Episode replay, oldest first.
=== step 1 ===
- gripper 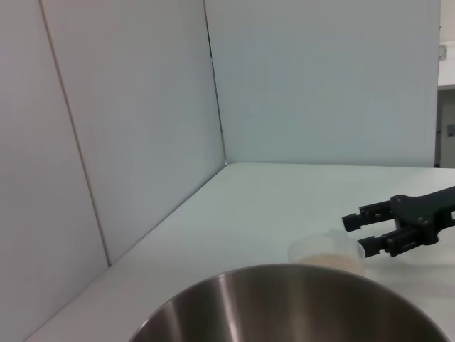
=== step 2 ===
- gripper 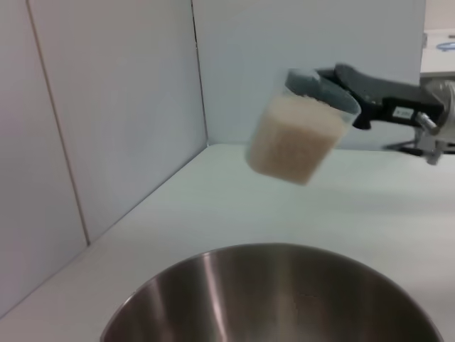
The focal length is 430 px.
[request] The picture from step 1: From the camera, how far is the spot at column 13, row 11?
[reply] approx. 43.3cm
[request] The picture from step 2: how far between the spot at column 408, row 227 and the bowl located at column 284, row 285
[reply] approx. 24.7cm
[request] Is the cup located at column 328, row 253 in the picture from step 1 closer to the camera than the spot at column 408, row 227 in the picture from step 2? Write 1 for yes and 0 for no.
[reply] 1
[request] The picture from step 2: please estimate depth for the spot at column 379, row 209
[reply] approx. 59.3cm
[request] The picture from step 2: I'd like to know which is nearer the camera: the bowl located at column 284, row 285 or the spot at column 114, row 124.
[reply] the bowl located at column 284, row 285
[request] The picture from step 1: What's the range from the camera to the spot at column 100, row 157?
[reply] approx. 55.9cm
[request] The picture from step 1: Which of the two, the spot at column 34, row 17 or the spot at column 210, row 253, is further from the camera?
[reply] the spot at column 210, row 253
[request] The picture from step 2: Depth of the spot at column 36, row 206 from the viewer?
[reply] approx. 49.0cm
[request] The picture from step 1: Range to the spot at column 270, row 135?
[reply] approx. 86.6cm
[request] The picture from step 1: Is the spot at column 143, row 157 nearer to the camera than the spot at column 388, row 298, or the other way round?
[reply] the spot at column 388, row 298
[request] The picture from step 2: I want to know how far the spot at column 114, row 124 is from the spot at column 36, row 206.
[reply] approx. 16.6cm
